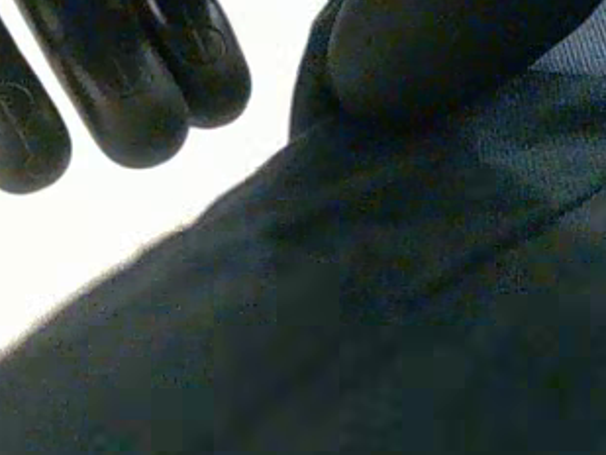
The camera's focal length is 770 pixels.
distance from camera to the point at column 252, row 136	72.2 cm
further back: the point at column 0, row 218 or the point at column 242, row 12	The point at column 242, row 12
straight-line distance the point at column 252, row 136 to the point at column 0, row 218	24.1 cm
distance camera to the point at column 175, row 171	68.6 cm
the point at column 175, row 171 distance from the point at column 138, row 191	4.0 cm
